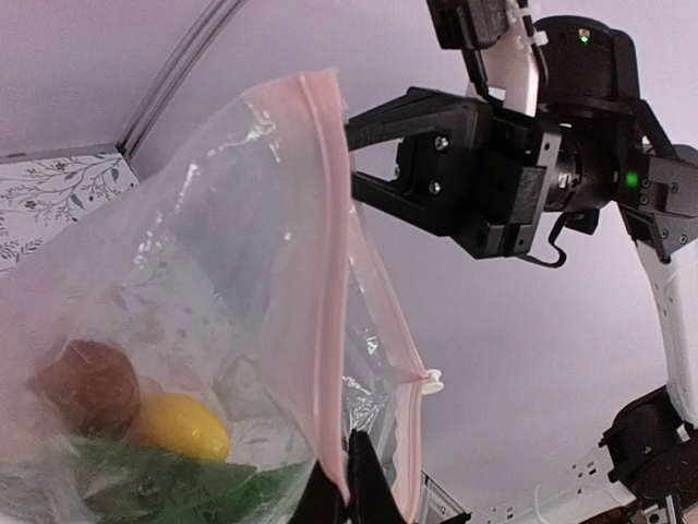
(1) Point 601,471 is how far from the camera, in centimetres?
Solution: Close to 25.7 cm.
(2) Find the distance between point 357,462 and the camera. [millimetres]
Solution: Point 357,462 sits about 75 mm away.
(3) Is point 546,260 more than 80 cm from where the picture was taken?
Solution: no
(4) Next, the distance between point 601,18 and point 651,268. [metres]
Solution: About 0.353 m.
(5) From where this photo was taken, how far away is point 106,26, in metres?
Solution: Point 106,26 sits about 0.337 m away.
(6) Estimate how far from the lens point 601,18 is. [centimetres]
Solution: Somewhere near 32.9 cm.
